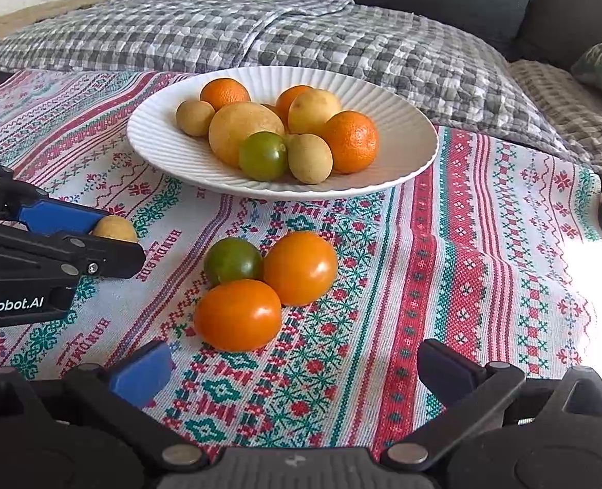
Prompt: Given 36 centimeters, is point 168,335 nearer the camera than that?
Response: Yes

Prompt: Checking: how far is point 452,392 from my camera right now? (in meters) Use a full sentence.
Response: Measured from the camera, point 452,392 is 0.103 meters away.

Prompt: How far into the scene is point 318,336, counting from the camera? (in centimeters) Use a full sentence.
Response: In this image, the depth of point 318,336 is roughly 16.5 centimeters.

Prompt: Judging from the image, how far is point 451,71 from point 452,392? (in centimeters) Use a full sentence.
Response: As the crow flies, point 451,71 to point 452,392 is 35.1 centimeters.

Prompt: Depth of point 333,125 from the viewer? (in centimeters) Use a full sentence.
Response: The camera sees point 333,125 at a depth of 21.8 centimeters.

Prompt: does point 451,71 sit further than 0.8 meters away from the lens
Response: No

